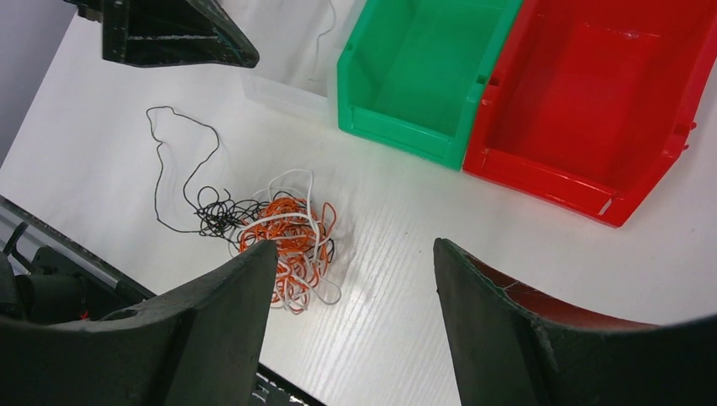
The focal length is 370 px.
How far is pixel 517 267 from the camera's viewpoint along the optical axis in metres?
0.30

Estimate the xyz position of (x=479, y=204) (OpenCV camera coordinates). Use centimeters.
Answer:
(10.8, 0.0, 32.1)

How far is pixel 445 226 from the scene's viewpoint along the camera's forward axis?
1.072 ft

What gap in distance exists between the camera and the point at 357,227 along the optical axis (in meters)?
0.35

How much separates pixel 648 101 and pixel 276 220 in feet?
1.03

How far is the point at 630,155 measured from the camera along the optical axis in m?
0.27

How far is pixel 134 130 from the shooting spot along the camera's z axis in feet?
1.58

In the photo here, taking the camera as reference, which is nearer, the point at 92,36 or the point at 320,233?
the point at 320,233

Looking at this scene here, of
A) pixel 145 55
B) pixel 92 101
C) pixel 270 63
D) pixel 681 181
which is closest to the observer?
pixel 145 55

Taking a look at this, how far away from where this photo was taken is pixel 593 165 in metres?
0.29

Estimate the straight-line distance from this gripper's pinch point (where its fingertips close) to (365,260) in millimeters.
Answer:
199

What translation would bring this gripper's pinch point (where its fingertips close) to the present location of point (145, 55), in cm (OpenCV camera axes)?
(-11.9, -10.2, 5.8)

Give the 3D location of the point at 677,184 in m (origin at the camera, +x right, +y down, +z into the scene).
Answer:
(0.245, -0.015, 0.276)

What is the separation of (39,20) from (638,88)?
2.648 feet

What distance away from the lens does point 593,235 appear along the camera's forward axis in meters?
0.29

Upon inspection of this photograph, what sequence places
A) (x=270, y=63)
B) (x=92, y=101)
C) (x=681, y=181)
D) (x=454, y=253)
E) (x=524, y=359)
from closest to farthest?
(x=524, y=359) < (x=454, y=253) < (x=681, y=181) < (x=270, y=63) < (x=92, y=101)

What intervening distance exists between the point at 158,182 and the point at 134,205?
0.05m

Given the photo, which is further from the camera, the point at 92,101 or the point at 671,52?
the point at 92,101

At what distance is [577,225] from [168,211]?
0.43 metres

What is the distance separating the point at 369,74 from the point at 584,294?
257 millimetres

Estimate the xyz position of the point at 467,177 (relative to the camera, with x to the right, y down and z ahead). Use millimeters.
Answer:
(99, -24, 329)

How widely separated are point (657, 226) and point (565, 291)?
0.08 metres

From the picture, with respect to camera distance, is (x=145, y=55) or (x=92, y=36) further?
(x=92, y=36)

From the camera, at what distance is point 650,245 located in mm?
274

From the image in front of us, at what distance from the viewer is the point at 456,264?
116mm

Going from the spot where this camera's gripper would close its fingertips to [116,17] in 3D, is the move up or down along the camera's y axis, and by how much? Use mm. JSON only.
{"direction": "up", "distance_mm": 109}

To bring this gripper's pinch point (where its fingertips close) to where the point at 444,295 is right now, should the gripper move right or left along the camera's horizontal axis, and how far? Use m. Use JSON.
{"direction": "right", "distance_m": 0.033}
